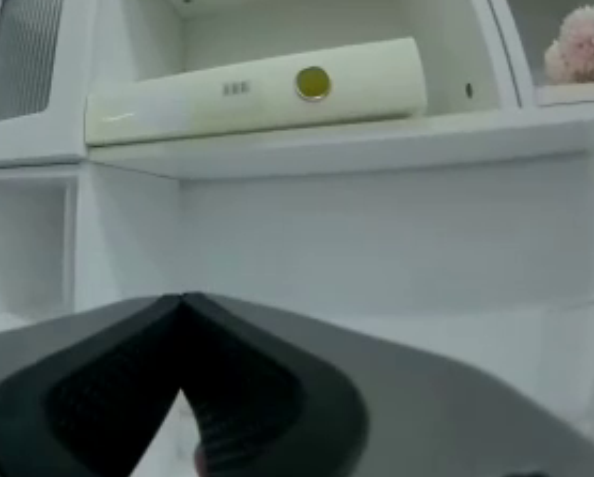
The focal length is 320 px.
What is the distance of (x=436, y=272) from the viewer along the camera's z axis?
48.2cm

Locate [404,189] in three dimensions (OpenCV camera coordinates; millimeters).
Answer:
(153, -63, 474)

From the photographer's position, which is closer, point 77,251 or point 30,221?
point 77,251

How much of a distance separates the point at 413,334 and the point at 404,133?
13.13 inches

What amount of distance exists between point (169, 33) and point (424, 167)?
44.7cm

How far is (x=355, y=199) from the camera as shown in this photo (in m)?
0.48

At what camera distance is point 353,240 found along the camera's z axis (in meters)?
0.49

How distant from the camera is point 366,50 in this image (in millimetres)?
231

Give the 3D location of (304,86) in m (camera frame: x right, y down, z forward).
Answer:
(0.011, -0.116, 0.239)

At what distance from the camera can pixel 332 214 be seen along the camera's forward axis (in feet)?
1.59

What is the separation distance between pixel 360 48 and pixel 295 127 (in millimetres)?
81

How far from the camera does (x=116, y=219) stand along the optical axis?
33.7 cm

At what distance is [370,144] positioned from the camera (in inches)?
10.69

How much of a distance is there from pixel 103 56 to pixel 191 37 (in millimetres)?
251

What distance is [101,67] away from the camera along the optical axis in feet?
0.91

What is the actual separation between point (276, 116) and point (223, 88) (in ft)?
0.17

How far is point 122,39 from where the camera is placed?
30.7 centimetres

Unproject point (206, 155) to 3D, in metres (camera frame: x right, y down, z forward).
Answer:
(-0.079, -0.073, 0.276)

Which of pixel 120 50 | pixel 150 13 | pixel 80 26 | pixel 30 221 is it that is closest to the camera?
pixel 80 26

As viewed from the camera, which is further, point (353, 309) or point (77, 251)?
point (353, 309)

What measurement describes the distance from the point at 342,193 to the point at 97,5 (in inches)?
16.29

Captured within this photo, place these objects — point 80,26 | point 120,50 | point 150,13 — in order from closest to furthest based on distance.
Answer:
point 80,26
point 120,50
point 150,13

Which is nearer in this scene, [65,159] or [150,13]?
[65,159]
